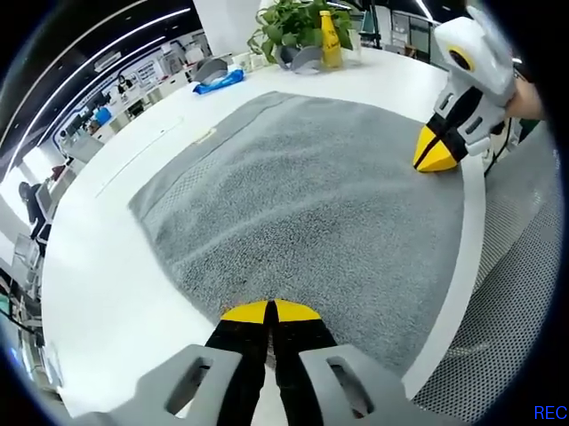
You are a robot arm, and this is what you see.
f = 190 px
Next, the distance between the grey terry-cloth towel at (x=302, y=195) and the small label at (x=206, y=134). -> 21.5 centimeters
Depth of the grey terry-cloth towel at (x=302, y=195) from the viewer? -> 16.7 centimeters
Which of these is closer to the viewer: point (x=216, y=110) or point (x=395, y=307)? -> Point (x=395, y=307)
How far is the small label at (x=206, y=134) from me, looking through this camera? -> 27.9 centimeters
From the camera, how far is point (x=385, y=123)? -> 21.7 centimeters
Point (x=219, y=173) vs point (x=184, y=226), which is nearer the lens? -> Point (x=184, y=226)
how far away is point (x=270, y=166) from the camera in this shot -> 19.7 centimeters
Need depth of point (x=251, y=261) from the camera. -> 14.1 centimeters
